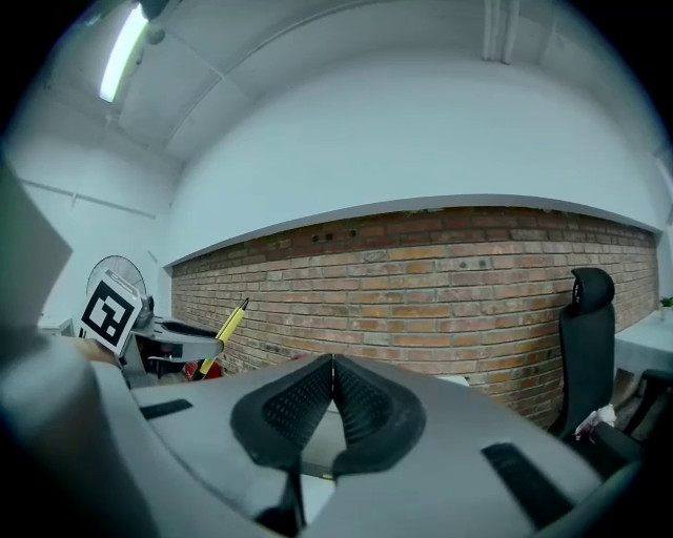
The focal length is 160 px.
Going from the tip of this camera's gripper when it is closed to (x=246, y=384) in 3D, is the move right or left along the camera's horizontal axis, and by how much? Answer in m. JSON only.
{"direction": "left", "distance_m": 0.035}

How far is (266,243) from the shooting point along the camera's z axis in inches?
34.72

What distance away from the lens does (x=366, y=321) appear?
630mm

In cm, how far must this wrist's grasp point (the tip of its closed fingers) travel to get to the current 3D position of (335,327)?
60.1

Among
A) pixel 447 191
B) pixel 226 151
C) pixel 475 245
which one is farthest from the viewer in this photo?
pixel 226 151

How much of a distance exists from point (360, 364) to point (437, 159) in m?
0.687

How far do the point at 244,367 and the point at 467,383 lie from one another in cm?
119.3

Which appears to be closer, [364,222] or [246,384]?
[246,384]

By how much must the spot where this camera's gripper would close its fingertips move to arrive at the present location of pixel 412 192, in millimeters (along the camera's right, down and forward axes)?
(264, -319, 376)

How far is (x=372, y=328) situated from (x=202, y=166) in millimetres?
2168

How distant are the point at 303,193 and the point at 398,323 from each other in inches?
26.12

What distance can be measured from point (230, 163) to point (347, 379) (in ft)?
4.824

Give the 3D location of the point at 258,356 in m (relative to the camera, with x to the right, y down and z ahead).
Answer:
(-0.471, 0.514, 0.823)

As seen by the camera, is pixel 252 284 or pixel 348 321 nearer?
pixel 348 321

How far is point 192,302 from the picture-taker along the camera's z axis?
1.215 meters

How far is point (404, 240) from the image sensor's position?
0.610m

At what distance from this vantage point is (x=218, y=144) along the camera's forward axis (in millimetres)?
1147

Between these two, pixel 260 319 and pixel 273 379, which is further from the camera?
pixel 260 319

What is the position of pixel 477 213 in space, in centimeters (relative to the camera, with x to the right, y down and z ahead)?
(57.2, -23.1, 50.3)

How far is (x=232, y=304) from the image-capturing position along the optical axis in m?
0.952

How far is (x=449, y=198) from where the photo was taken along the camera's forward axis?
1.493 ft

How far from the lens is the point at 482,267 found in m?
0.484

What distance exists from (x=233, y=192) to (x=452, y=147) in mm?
1171

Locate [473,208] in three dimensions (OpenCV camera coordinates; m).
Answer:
(0.560, -0.255, 0.511)

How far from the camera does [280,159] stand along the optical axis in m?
0.725

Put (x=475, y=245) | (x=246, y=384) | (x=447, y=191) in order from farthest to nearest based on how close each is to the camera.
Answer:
(x=475, y=245) > (x=447, y=191) > (x=246, y=384)

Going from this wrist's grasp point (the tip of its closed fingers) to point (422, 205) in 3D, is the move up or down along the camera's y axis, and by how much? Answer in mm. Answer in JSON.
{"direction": "up", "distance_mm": 294}
